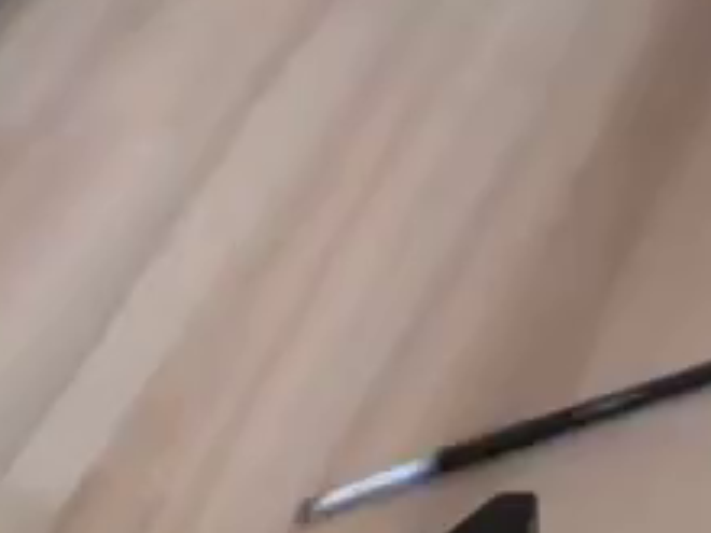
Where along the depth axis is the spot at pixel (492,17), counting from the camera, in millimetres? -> approx. 370 mm
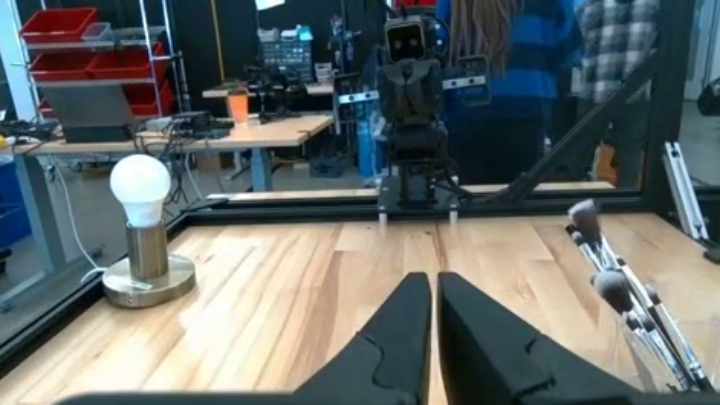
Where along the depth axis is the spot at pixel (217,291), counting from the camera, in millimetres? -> approx. 567 mm
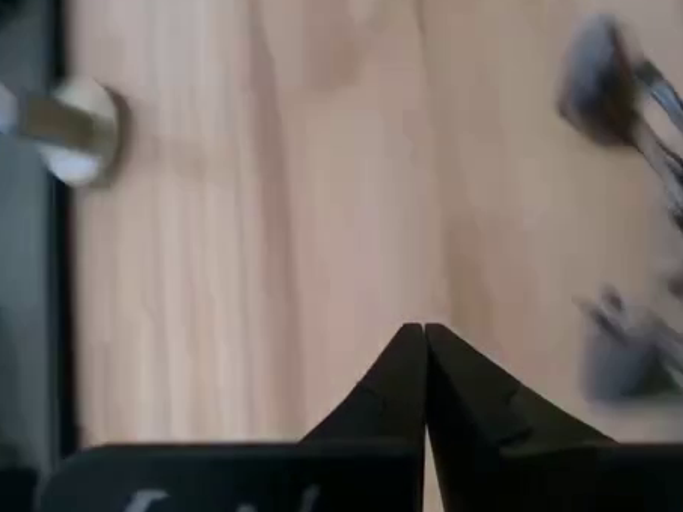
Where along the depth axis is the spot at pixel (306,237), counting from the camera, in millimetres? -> approx. 330 mm
